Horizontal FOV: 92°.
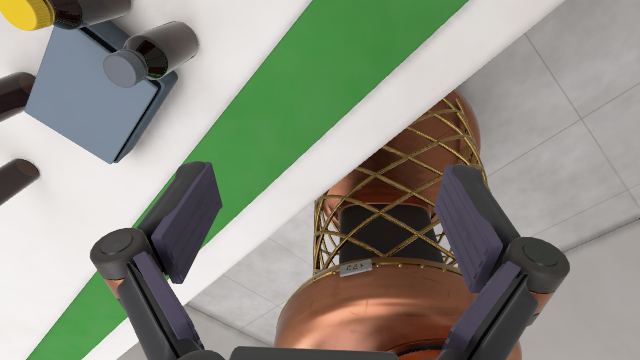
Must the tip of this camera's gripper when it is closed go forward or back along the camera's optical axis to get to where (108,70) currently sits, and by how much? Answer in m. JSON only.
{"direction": "forward", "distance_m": 0.066}

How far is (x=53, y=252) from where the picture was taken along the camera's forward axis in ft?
1.552

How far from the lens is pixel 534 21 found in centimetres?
25.4

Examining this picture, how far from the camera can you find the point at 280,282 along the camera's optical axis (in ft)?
5.340

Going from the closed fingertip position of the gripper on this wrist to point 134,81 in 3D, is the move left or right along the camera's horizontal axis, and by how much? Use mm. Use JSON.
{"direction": "left", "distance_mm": 126}

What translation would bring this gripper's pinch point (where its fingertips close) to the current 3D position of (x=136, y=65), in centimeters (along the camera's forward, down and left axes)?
(6.7, -7.7, 12.3)

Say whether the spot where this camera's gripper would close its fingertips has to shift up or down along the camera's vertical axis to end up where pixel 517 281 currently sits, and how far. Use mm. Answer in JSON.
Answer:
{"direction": "down", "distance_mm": 24}

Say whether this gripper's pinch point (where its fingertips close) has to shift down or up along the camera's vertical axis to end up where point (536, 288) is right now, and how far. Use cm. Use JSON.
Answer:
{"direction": "down", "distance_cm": 2.7}

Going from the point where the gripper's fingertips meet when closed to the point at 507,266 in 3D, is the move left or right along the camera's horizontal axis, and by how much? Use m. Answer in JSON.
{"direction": "right", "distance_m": 0.048}

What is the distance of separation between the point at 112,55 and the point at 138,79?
19mm

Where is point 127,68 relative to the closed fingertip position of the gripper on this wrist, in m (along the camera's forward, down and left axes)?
(0.064, -0.074, 0.127)

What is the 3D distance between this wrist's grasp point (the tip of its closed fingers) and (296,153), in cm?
20.3

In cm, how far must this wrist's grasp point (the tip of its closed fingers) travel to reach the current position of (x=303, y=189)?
23.4

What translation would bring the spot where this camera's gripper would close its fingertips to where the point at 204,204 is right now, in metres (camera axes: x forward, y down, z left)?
(-0.012, 0.007, 0.049)

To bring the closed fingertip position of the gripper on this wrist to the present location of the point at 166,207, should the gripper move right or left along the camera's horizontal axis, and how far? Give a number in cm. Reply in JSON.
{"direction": "left", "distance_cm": 5.5}

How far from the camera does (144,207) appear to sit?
40.4 cm

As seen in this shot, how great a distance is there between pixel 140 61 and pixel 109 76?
0.072 feet

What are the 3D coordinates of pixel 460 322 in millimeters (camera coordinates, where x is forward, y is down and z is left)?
(72, 33, -33)

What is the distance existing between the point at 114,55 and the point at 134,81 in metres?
0.018

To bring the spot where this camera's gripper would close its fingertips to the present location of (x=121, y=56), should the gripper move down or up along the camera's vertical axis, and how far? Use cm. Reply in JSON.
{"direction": "up", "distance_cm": 8.1}
